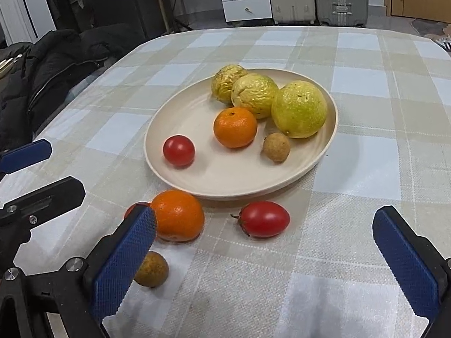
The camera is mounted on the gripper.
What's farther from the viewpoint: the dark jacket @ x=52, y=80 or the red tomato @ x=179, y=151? The dark jacket.
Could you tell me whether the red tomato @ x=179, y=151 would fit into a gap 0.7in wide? No.
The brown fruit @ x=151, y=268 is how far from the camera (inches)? 7.0in.
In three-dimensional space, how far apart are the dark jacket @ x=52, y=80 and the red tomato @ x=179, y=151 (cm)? 78.4cm.
